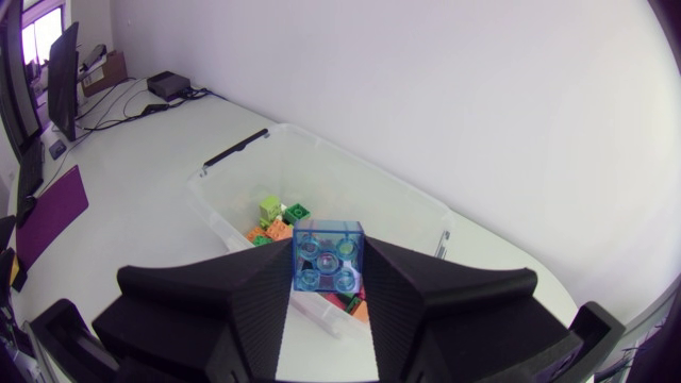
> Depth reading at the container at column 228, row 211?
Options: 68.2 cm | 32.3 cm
32.3 cm
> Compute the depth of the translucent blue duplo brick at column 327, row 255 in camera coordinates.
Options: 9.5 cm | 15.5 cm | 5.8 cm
9.5 cm
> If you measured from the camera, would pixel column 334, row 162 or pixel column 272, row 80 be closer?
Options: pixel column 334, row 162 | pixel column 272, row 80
pixel column 334, row 162
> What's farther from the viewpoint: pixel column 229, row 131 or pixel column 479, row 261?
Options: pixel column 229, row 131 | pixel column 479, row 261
pixel column 229, row 131
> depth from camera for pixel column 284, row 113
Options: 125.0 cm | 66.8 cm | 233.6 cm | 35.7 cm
66.8 cm
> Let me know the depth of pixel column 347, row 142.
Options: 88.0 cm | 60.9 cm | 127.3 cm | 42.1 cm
60.9 cm
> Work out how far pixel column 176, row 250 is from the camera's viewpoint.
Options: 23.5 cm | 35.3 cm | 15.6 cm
35.3 cm
